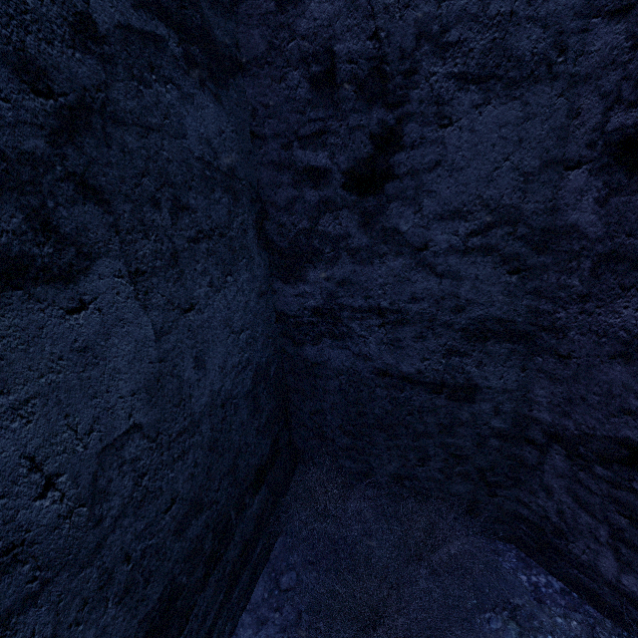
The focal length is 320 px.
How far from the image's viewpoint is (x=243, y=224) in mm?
2184

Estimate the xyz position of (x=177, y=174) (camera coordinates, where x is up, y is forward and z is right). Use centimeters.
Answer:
(73, 162, -71)

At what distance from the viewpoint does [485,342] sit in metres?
2.18

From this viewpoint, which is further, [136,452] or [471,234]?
[471,234]

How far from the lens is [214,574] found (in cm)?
195

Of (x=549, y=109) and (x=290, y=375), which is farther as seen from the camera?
(x=290, y=375)

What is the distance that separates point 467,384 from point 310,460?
5.38 ft

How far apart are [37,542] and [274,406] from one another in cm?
170

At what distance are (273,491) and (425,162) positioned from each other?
8.90 feet

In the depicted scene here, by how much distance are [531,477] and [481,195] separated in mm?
2017

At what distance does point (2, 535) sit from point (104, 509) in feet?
1.11

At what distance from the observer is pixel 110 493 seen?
130cm

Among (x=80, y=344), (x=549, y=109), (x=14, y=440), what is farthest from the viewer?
(x=549, y=109)

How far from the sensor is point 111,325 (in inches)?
50.9

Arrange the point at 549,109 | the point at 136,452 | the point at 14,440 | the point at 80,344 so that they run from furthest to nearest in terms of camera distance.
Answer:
the point at 549,109 > the point at 136,452 > the point at 80,344 > the point at 14,440

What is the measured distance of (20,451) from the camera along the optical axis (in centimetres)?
101

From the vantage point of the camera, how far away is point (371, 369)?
2541 millimetres

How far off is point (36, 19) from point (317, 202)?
1534mm

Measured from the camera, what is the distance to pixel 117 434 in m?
1.32

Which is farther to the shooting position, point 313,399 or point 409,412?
point 313,399

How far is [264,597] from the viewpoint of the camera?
2357mm

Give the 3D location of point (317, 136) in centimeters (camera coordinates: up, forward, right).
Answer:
(122, 212, -1)

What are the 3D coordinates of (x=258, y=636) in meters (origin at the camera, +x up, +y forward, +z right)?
(-2.11, 2.12, -0.40)
